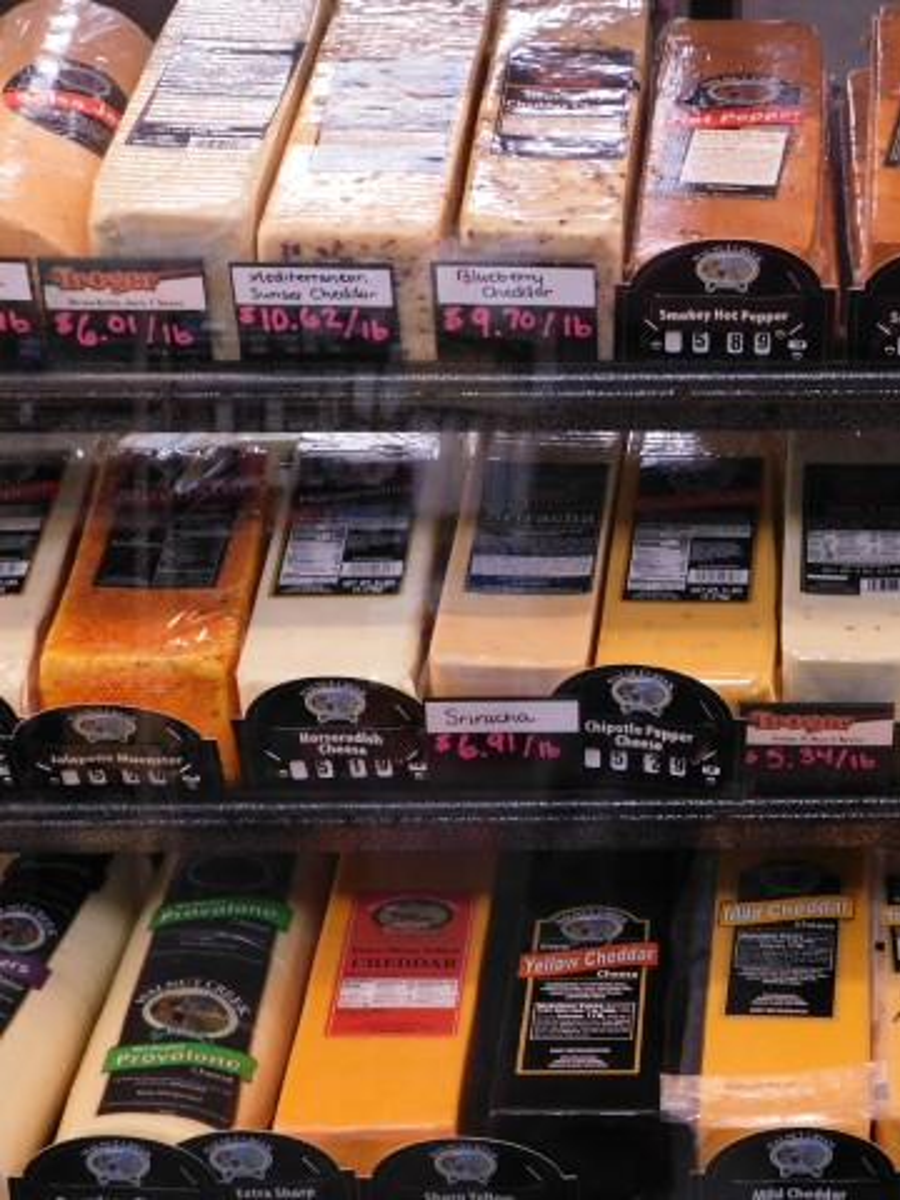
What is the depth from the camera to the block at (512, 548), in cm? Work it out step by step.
Edges: (540, 432), (502, 697)
Real span across the line of sight ≈ 16.9 cm
Apparent span = √((540 - 502)² + (697 - 432)²) = 268 px
Focal length ≈ 2730 px
Depth = focal length × real span / apparent span = 2730 × 16.9 / 268 = 172.2 cm
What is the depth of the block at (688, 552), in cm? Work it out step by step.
Edges: (733, 432), (733, 707)
Real span across the line of sight ≈ 17.2 cm
Apparent span = 707 - 432 = 275 px
Depth = focal length × real span / apparent span = 2730 × 17.2 / 275 = 170.7 cm
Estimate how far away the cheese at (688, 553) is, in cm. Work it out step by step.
Edges: (738, 433), (734, 708)
Real span across the line of sight ≈ 17.3 cm
Apparent span = √((738 - 734)² + (708 - 433)²) = 275 px
Depth = focal length × real span / apparent span = 2730 × 17.3 / 275 = 171.7 cm
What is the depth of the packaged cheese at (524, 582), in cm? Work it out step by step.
Edges: (540, 432), (502, 697)
Real span across the line of sight ≈ 16.9 cm
Apparent span = √((540 - 502)² + (697 - 432)²) = 268 px
Depth = focal length × real span / apparent span = 2730 × 16.9 / 268 = 172.2 cm
